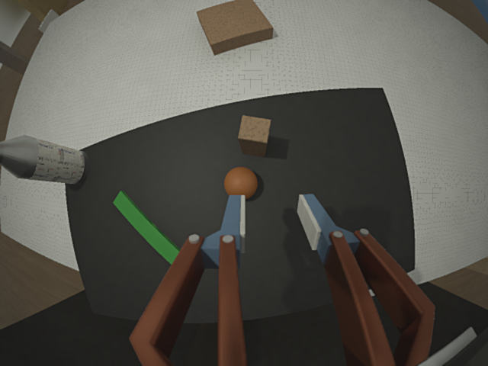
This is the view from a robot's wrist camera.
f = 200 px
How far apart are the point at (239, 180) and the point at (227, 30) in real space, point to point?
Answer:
0.235 meters
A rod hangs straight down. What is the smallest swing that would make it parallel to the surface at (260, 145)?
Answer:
1 degree
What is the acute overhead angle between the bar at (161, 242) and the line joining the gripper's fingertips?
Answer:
40 degrees
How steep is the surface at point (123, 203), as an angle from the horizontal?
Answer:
0 degrees
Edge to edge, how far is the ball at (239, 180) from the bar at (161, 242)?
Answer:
0.104 meters
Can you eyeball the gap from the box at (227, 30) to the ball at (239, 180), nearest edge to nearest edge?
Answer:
0.191 meters
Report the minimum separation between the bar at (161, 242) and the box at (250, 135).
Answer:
0.155 meters
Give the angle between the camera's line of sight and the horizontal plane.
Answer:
85 degrees
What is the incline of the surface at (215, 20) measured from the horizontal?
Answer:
0 degrees
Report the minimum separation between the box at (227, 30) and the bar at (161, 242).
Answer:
0.255 meters
